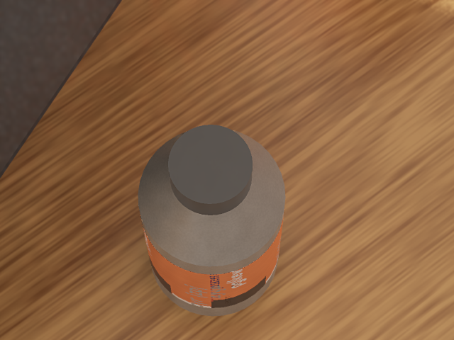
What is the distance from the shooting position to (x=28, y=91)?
1.742ft

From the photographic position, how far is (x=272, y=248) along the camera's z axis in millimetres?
505

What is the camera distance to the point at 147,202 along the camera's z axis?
1.596ft

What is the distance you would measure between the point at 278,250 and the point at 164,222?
0.236 ft

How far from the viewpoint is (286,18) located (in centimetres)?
60.7

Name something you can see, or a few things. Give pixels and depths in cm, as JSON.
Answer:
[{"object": "bottle", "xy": [212, 219], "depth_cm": 47.0}]

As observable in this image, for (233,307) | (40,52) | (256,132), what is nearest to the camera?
(40,52)

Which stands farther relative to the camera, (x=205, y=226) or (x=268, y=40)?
(x=268, y=40)

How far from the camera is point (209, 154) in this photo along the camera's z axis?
0.462m

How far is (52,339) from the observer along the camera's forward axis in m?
0.555

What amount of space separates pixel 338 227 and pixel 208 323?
0.072 meters

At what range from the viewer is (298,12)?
608mm

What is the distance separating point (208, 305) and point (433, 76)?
15.3 centimetres

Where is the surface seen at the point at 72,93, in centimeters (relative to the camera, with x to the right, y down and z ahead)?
(-7.1, -3.5, 59.4)

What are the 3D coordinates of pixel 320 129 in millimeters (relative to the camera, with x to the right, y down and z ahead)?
(43, -18, 588)

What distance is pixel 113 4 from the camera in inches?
23.46

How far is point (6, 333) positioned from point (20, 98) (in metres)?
0.105

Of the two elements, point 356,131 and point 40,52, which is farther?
point 356,131
